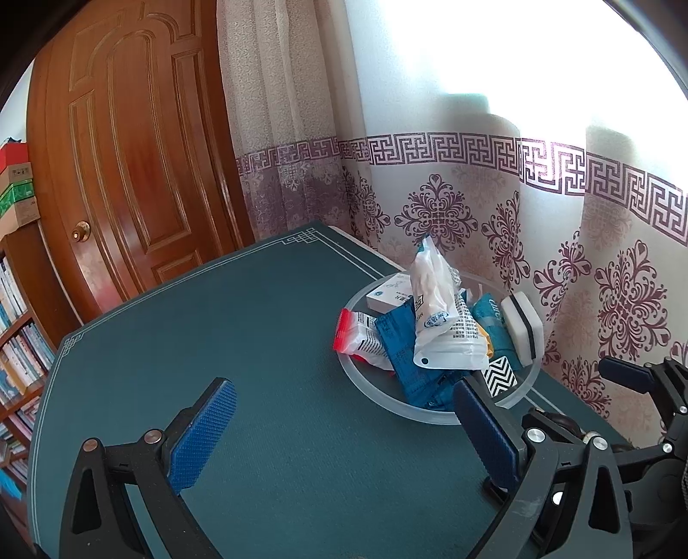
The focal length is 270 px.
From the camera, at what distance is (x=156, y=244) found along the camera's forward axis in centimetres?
73.7

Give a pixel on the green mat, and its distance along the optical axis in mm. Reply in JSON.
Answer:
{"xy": [214, 327], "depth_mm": 362}

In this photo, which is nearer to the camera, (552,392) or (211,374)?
(552,392)

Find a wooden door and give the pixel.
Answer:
(128, 164)

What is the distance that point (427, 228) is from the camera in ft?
1.374

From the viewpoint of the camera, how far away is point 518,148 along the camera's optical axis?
225mm

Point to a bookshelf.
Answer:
(16,344)

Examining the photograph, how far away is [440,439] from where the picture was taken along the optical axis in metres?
0.200

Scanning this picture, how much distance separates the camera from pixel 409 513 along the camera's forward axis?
0.152 metres

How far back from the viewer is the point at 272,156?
1.660ft

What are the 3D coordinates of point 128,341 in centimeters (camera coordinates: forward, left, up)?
(35.5, 39.1, -7.0)

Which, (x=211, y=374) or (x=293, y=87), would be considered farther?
(x=293, y=87)

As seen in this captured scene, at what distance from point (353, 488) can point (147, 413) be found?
262 mm

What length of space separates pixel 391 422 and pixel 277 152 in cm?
55.2

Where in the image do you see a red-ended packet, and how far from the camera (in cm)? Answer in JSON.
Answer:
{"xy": [357, 336], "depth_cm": 24.8}

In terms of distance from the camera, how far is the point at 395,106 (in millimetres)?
310

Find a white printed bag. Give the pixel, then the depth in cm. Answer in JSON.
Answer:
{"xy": [443, 336], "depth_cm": 20.1}

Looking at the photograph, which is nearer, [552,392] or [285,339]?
[552,392]

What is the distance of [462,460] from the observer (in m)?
0.180

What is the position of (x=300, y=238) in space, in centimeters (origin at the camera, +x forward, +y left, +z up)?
(57.6, 10.2, 14.3)

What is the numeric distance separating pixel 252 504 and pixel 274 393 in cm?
12.3

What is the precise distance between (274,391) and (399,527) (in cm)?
18.5

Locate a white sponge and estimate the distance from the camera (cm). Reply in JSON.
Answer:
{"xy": [522, 320], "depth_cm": 19.8}
